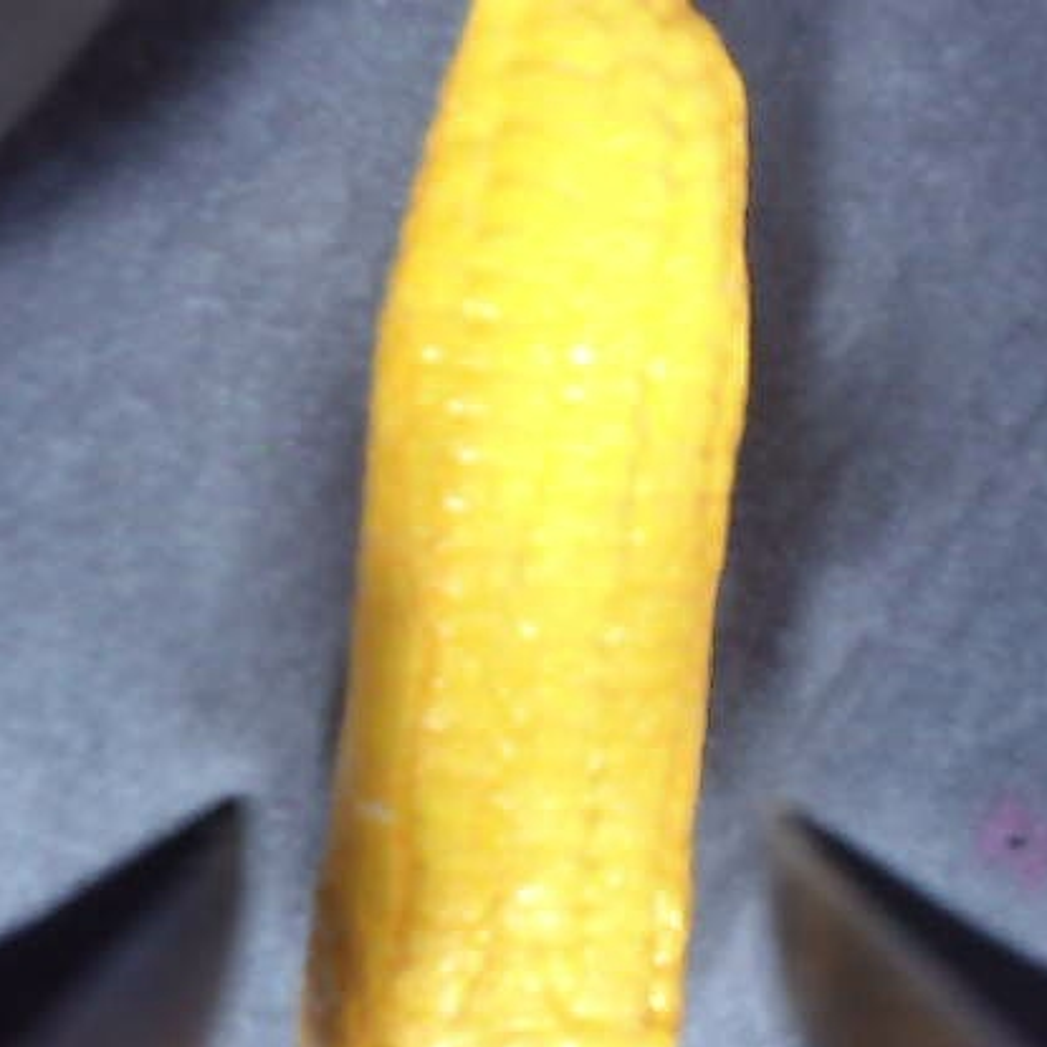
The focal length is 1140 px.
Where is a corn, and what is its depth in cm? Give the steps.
Location: (499, 934)
Opposite edges: (356, 590), (711, 627)
Apparent size = √((711 - 356)² + (627 - 590)²) = 357 px
Actual size ≈ 3.5 cm
Distance from the camera = focal length · actual size / apparent size = 1140 · 3.5 / 357 = 11.2 cm
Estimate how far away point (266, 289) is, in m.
0.139
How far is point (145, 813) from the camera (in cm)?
14.9
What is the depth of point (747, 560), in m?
0.140
